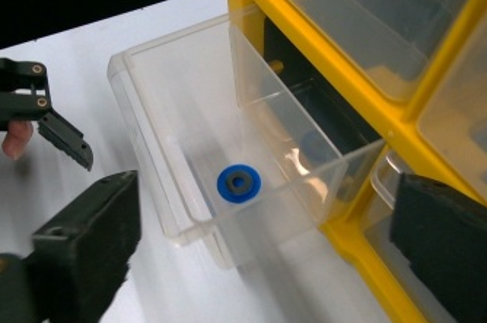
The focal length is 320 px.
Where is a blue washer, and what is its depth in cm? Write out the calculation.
Position in the image: (239, 178)
Edge pixels: (217, 184), (260, 184)
Size in the image = 260 - 217 = 43 px
Physical size ~ 2.8 cm
Depth = focal length * physical size / size in the image = 320 * 2.8 / 43 = 20.8 cm
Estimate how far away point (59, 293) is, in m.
0.060
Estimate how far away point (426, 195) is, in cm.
7.7
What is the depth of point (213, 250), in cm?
15.0
